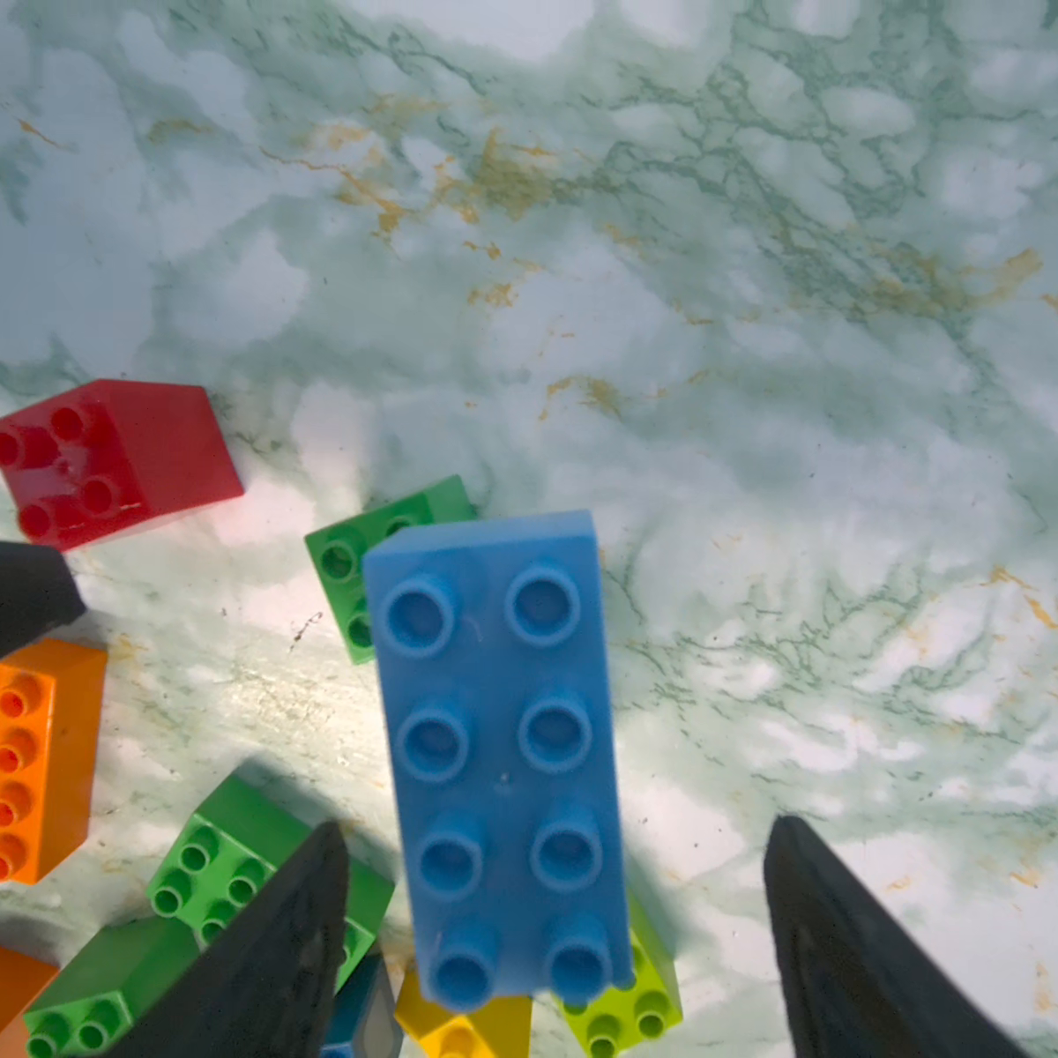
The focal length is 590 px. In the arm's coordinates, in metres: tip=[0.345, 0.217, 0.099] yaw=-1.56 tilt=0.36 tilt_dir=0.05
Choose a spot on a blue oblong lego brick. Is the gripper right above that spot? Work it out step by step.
Blue oblong lego brick: pixel (495, 751)
Spot straight below the gripper: (544, 854)
Offset right in the picture ≈ -0.007 m
Offset up in the picture ≈ 0.023 m
Picture right, in the arm's axes = (cos(yaw), sin(yaw)) = (cos(-1.56), sin(-1.56)) = (0.011, -1.000)
Picture up, in the arm's axes = (-sin(yaw), cos(yaw)) = (1.000, 0.011)
Move = offset right · picture right + offset up · picture up = -0.007 · (0.011, -1.000) + 0.023 · (1.000, 0.011) = (0.023, 0.007) m
Goal = tip + move = (0.345, 0.217) + (0.023, 0.007) = (0.368, 0.224) m
Length of the move = √(0.023² + 0.007²) = 0.024 m
Lined up (within 0.02 m)? 0.024 ≥ 0.02, so no
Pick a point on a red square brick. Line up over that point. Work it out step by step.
Red square brick: pixel (101, 459)
Spot straight below the gripper: (544, 854)
Offset right in the picture ≈ -0.104 m
Offset up in the picture ≈ 0.058 m
Picture right, in the arm's axes = (cos(yaw), sin(yaw)) = (cos(-1.56), sin(-1.56)) = (0.011, -1.000)
Picture up, in the arm's axes = (-sin(yaw), cos(yaw)) = (1.000, 0.011)
Move = offset right · picture right + offset up · picture up = -0.104 · (0.011, -1.000) + 0.058 · (1.000, 0.011) = (0.057, 0.105) m
Goal = tip + move = (0.345, 0.217) + (0.057, 0.105) = (0.402, 0.322) m
Length of the move = √(0.057² + 0.105²) = 0.119 m
Lined up before moving (within 0.02 m)? 0.119 ≥ 0.02, so no
